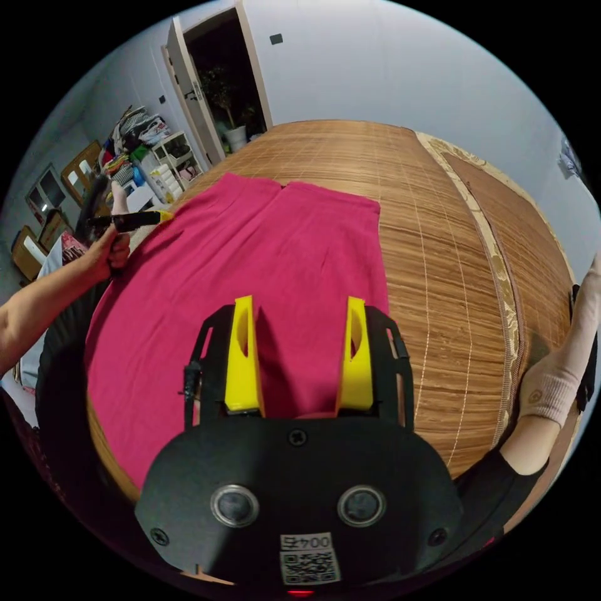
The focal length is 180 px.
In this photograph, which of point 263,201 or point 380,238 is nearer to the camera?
point 380,238

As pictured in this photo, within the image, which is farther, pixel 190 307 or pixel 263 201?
pixel 263 201

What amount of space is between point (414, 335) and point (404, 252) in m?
0.145

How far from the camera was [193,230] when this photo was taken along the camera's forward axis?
13.96 inches

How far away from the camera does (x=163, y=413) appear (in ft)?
0.643

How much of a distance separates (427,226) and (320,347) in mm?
322

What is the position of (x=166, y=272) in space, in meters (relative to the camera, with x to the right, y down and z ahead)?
(-0.286, -0.073, 0.314)

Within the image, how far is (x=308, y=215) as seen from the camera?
30.8 cm

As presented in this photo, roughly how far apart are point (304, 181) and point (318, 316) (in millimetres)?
381

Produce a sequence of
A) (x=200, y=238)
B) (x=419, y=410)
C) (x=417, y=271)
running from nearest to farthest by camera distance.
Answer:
1. (x=419, y=410)
2. (x=417, y=271)
3. (x=200, y=238)

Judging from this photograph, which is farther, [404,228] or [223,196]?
[223,196]

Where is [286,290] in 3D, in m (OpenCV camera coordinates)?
(-0.016, -0.023, 0.253)

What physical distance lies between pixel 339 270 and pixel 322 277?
28 mm

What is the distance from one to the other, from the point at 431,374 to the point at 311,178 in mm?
509

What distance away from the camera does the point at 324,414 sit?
6.82 inches

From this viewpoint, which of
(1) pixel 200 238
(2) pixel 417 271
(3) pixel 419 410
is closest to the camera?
(3) pixel 419 410

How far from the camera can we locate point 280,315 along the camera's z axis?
239 mm

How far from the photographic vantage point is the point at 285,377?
203 millimetres

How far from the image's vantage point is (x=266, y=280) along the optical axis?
0.872 ft

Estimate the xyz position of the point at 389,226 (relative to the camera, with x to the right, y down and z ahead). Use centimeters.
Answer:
(17.6, -14.9, 28.6)

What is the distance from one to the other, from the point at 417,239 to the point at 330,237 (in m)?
0.167

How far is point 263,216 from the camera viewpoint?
1.082 ft

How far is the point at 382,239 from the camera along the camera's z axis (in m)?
0.276
